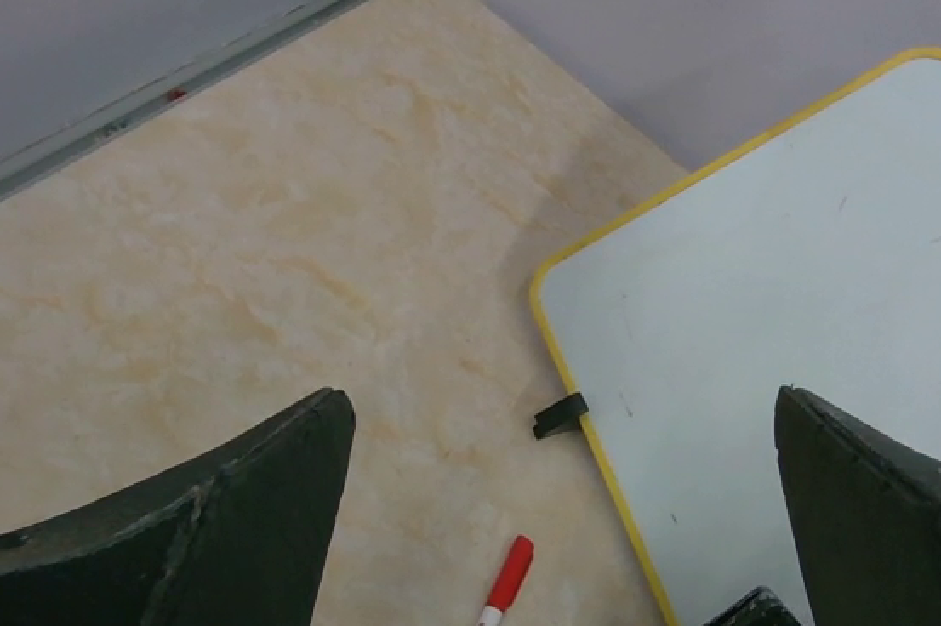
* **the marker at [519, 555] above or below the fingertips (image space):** below
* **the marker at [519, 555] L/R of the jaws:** left
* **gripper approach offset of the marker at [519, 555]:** 7.4 cm
